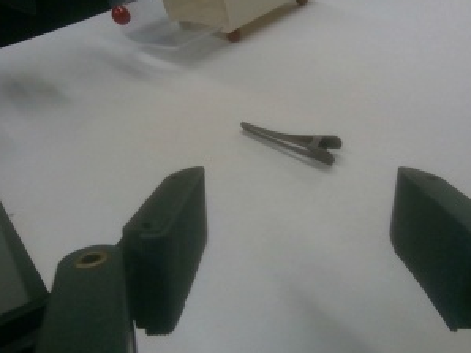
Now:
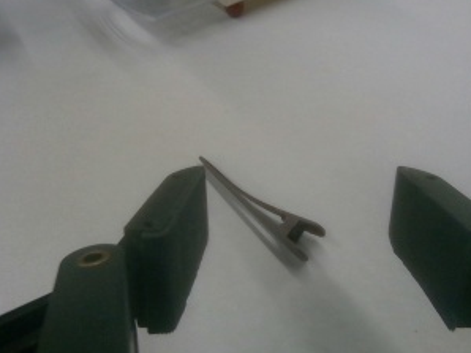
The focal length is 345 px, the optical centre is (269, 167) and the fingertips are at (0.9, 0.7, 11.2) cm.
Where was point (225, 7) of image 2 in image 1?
[226, 34]
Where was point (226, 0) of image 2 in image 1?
[228, 29]
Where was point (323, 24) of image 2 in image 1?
[305, 36]
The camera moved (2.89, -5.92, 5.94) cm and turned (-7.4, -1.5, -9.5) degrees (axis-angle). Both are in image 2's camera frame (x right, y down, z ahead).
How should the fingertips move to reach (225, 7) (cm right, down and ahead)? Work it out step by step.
In image 1: (226, 34)
Lens distortion: small
Corrected for the turn = (226, 34) rotated by (7.4, 1.5, 9.5) degrees = (260, -25)
Disparity in x = 260 - 225 = 35 px
Pixels from centre = 260 - 269 = -9 px
Depth = (focal length * move right - pixels from centre * move ahead) / disparity = (345 * 2.89 - (-9) * 5.94) / 35 = (997.05 - (-53.46)) / 35 = 1050.51 / 35 = 30.0 cm
Right of the camera = (x - centre x) * depth / focal length = (225 - 269) * 30.0 / 345 = -3.8 cm
Down from the camera = (y - centre y) * depth / focal length = (7 - 167) * 30.0 / 345 = -13.9 cm
From the fingertips = (right, down, depth) - fingertips = (-3.8, -13.9, 30.0) - (0.9, 0.7, 11.2) = (-4.7, -14.6, 18.8) cm
Would closing now pinch that exact spot? no
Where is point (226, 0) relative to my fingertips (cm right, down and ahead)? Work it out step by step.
In image 1: (228, 29)
Lens distortion: small
Corrected for the turn = (228, 29) rotated by (7.4, 1.5, 9.5) degrees = (263, -30)
Disparity in x = 263 - 226 = 37 px
Pixels from centre = 263 - 269 = -6 px
Depth = (focal length * move right - pixels from centre * move ahead) / disparity = (345 * 2.89 - (-6) * 5.94) / 37 = (997.05 - (-35.64)) / 37 = 1032.69 / 37 = 27.9 cm
Right of the camera = (x - centre x) * depth / focal length = (226 - 269) * 27.9 / 345 = -3.5 cm
Down from the camera = (y - centre y) * depth / focal length = (0 - 167) * 27.9 / 345 = -13.5 cm
From the fingertips = (right, down, depth) - fingertips = (-3.5, -13.5, 27.9) - (0.9, 0.7, 11.2) = (-4.4, -14.2, 16.7) cm
Would closing now pinch that exact spot? no
